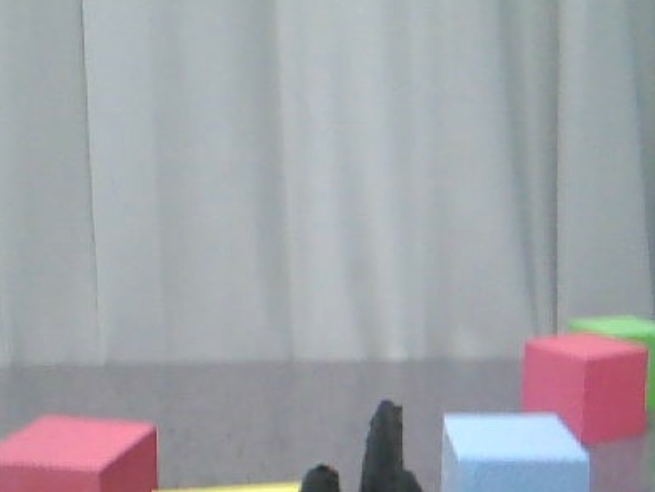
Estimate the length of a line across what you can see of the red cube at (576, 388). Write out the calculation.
True size: about 8.2 cm
Edges: (524, 387), (645, 390)
Apparent size = sqrt((645 - 524)^2 + (390 - 387)^2) = 121 px
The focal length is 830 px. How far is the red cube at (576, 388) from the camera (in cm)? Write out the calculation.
Distance = focal length * true size / apparent size = 830 * 8.2 / 121 = 56.2 cm
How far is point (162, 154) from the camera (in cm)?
75.0
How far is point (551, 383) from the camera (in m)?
0.576
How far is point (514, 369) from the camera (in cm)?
76.0
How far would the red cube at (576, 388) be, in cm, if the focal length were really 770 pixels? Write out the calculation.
Distance = focal length * true size / apparent size = 770 * 8.2 / 121 = 52.2 cm
